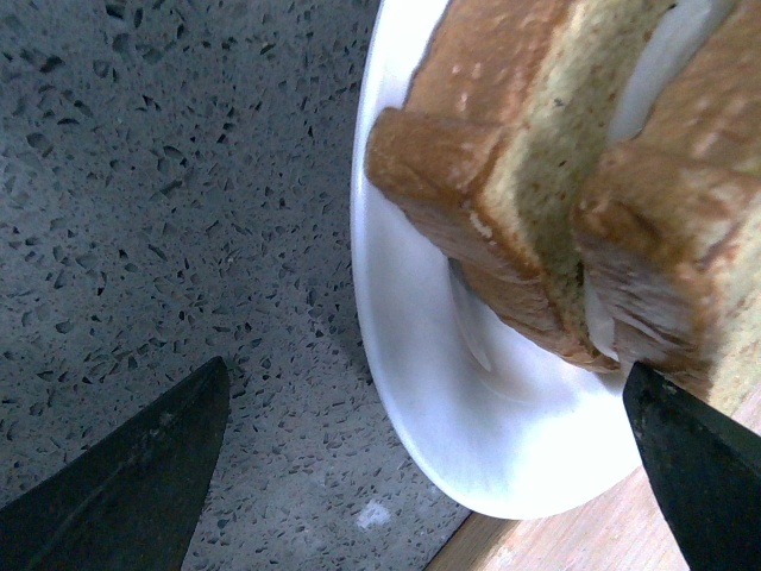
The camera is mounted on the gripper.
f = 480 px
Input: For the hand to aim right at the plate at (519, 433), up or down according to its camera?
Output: down
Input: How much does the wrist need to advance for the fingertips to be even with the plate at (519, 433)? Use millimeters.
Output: roughly 17 mm
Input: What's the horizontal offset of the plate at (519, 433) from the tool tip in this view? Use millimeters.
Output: 29 mm right
